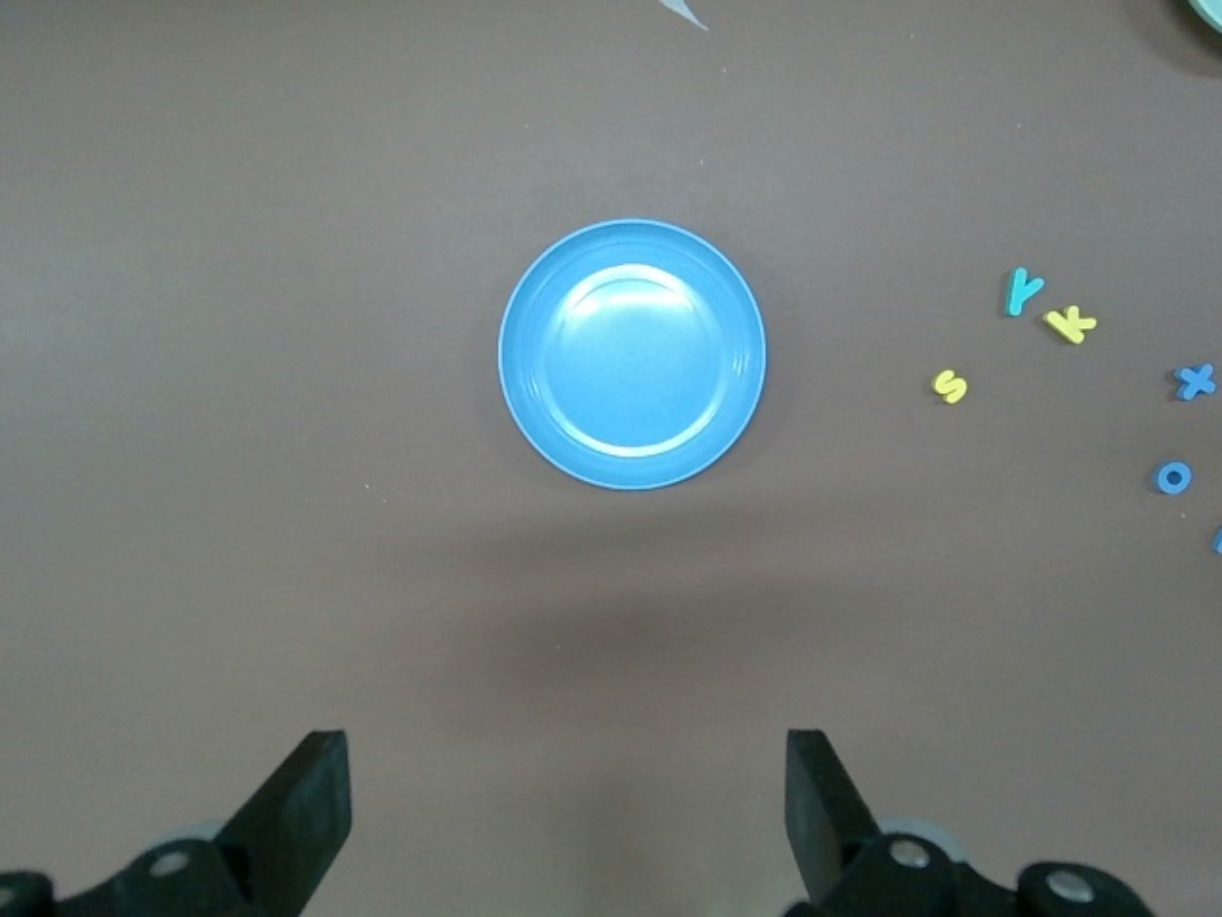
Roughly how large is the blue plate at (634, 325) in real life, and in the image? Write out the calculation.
Real size ≈ 19.7 cm
Opposite edges: (632, 220), (632, 488)
Size in pixels = 488 - 220 = 268 px
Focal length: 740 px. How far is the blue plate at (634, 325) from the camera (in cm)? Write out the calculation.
Distance = focal length × real size / size in pixels = 740 × 19.7 / 268 = 54.4 cm
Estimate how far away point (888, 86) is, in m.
0.533
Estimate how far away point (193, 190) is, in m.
0.559
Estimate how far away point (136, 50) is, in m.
0.544
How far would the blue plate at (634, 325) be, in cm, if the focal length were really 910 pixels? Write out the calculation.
Distance = focal length × real size / size in pixels = 910 × 19.7 / 268 = 66.9 cm
